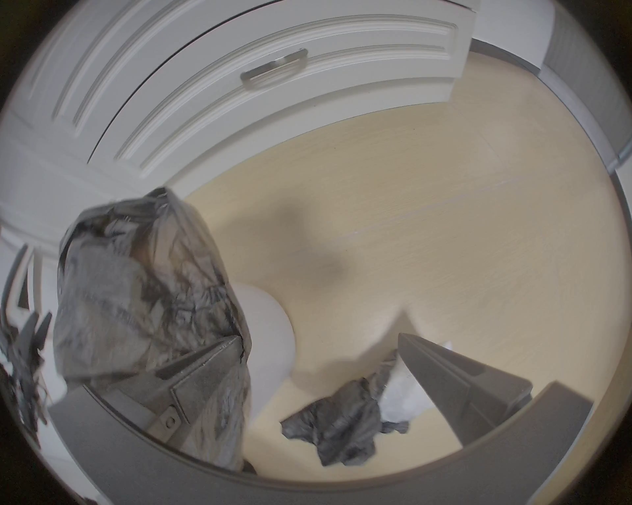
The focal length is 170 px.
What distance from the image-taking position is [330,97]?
0.26m

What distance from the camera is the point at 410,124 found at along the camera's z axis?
0.28 metres

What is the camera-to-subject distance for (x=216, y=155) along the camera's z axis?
1.002 ft

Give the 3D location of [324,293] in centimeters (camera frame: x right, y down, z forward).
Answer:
(1.3, 6.0, 25.0)

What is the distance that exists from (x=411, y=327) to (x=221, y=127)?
1.513ft

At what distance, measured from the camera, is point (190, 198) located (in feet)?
1.22

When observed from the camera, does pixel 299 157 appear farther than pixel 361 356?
Yes

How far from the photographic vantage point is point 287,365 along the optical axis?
0.23 metres

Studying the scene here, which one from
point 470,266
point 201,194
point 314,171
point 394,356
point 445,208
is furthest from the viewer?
point 201,194

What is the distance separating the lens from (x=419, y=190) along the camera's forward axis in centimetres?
25.1

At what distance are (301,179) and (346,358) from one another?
311 mm

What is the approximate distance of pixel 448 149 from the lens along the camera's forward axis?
25.5 cm

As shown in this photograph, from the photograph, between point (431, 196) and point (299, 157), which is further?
point (299, 157)

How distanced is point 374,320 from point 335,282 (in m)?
0.08

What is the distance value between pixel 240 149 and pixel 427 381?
1.445ft

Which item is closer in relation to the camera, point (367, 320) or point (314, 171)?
point (367, 320)

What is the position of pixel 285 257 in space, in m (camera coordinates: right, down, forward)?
(-0.050, 0.008, 0.277)

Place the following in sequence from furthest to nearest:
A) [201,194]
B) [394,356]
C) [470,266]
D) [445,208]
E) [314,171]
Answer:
[201,194], [314,171], [445,208], [470,266], [394,356]

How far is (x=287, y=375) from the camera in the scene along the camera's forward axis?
9.11 inches

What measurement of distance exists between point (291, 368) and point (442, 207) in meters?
0.35

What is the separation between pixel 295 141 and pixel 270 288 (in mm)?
307

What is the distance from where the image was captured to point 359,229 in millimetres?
260

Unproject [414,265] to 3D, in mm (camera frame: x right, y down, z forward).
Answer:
(144, 18, 229)
